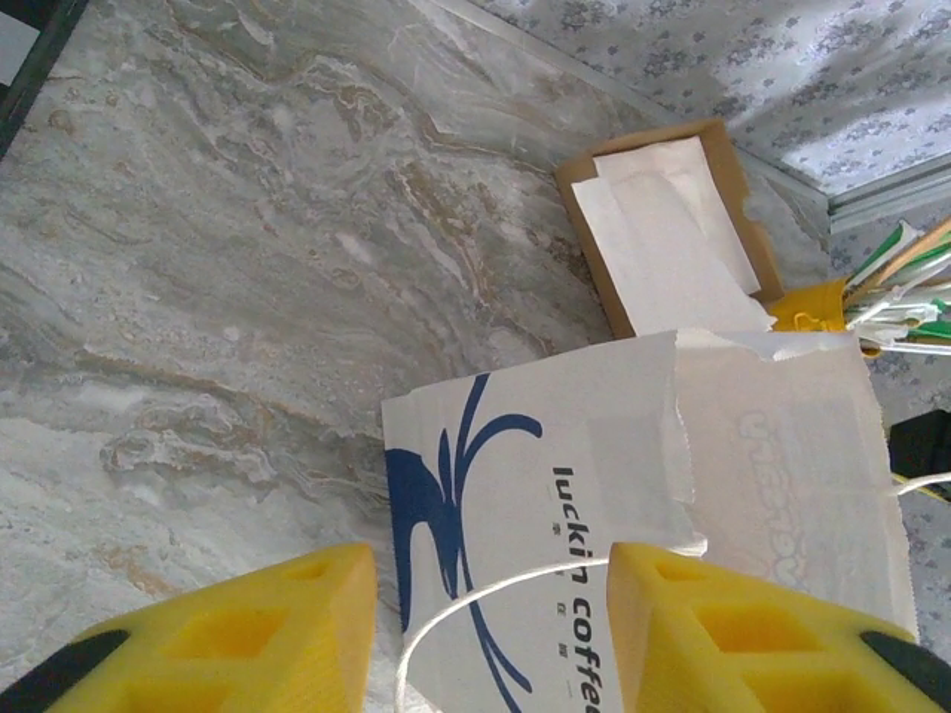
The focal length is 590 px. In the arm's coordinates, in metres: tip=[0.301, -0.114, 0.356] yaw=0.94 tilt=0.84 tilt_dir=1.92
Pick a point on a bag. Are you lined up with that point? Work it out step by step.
Bag: at (595, 490)
Where the gripper would land, going straight down: (220, 509)
Error right in the picture ≈ 0.110 m
Error up in the picture ≈ 0.012 m
Picture right, in the arm's axes = (cos(yaw), sin(yaw)) = (cos(0.94), sin(0.94)) = (0.590, 0.808)
Picture up, in the arm's axes = (-sin(yaw), cos(yaw)) = (-0.808, 0.590)
Move = error right × picture right + error up × picture up = 0.110 × (0.590, 0.808) + 0.012 × (-0.808, 0.590) = (0.055, 0.096) m
Goal = tip + move = (0.301, -0.114) + (0.055, 0.096) = (0.356, -0.018) m
Length of the move = √(0.055² + 0.096²) = 0.111 m
Lined up (within 0.02 m)? 0.111 ≥ 0.02, so no
